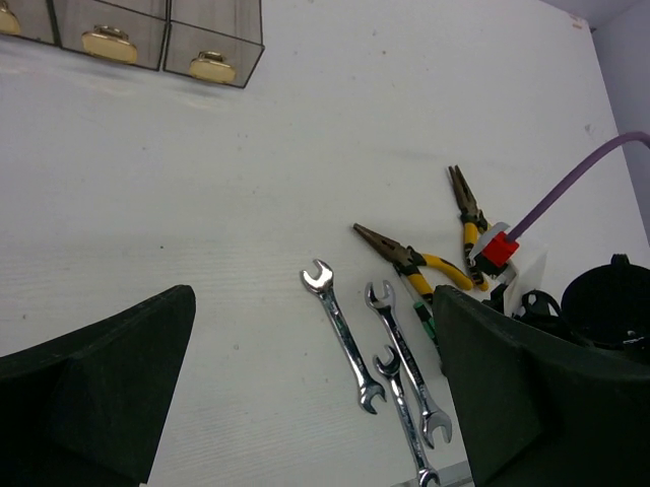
[request] At what distance from the camera does the spot at pixel 92,61 appear?
1: 67.7 centimeters
2: 33.5 centimeters
[reply] 2: 33.5 centimeters
[request] Tell me how far into the scene the spot at pixel 574,385 sits, measured from the camera.
1: 11.6 centimeters
2: 6.4 centimeters
[reply] 2: 6.4 centimeters
[request] I'm trying to tell which is farther from the camera, the spot at pixel 510,182 or the spot at pixel 354,283.
1: the spot at pixel 354,283
2: the spot at pixel 510,182
[reply] 2: the spot at pixel 510,182
[request] the depth at the wrenches seen at 344,336?
1: 63.5 centimeters
2: 23.1 centimeters
3: 38.3 centimeters
4: 13.9 centimeters
[reply] 3: 38.3 centimeters
[request] how far between the spot at pixel 510,182 and the wrenches seen at 344,336
1: 24.1 centimeters
2: 34.5 centimeters
[reply] 2: 34.5 centimeters
[request] what depth is the spot at pixel 348,358 at
1: 61.0 centimeters
2: 97.2 centimeters
3: 38.2 centimeters
4: 154.9 centimeters
[reply] 3: 38.2 centimeters
[request] Can you tell me whether the spot at pixel 52,333 or the spot at pixel 317,186 is closer to the camera?
1: the spot at pixel 52,333
2: the spot at pixel 317,186
[reply] 1: the spot at pixel 52,333
